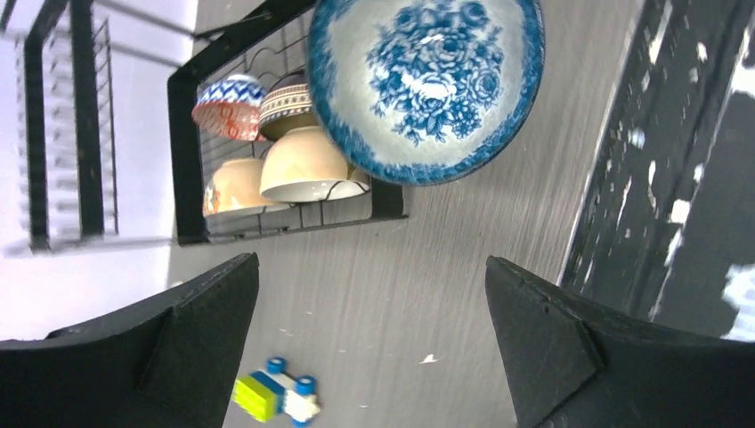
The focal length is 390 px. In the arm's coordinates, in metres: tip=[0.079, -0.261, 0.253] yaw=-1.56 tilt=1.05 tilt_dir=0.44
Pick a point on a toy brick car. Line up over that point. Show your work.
Toy brick car: pixel (268, 394)
Going straight down, the gripper lands at: (535, 243)
Offset right in the picture: about -0.325 m
Offset up in the picture: about -0.201 m
Picture right, in the arm's axes = (cos(yaw), sin(yaw)) = (cos(-1.56), sin(-1.56)) = (0.011, -1.000)
Picture up, in the arm's axes = (-sin(yaw), cos(yaw)) = (1.000, 0.011)
Move = offset right * picture right + offset up * picture up = -0.325 * (0.011, -1.000) + (-0.201) * (1.000, 0.011) = (-0.205, 0.323) m
Target = tip + move = (0.079, -0.261) + (-0.205, 0.323) = (-0.126, 0.062) m
Length of the move = sqrt((-0.205)^2 + 0.323^2) = 0.383 m
Lined up to begin with (within 0.02 m)? 0.383 >= 0.02, so no
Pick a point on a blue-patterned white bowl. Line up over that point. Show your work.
Blue-patterned white bowl: pixel (426, 66)
Going straight down, the gripper lands at: (535, 243)
Offset right in the picture: about -0.019 m
Offset up in the picture: about 0.109 m
Picture right, in the arm's axes = (cos(yaw), sin(yaw)) = (cos(-1.56), sin(-1.56)) = (0.011, -1.000)
Picture up, in the arm's axes = (-sin(yaw), cos(yaw)) = (1.000, 0.011)
Move = offset right * picture right + offset up * picture up = -0.019 * (0.011, -1.000) + 0.109 * (1.000, 0.011) = (0.109, 0.020) m
Target = tip + move = (0.079, -0.261) + (0.109, 0.020) = (0.188, -0.241) m
Length of the move = sqrt(0.109^2 + 0.020^2) = 0.111 m
Lined up to begin with (within 0.02 m)? 0.111 >= 0.02, so no
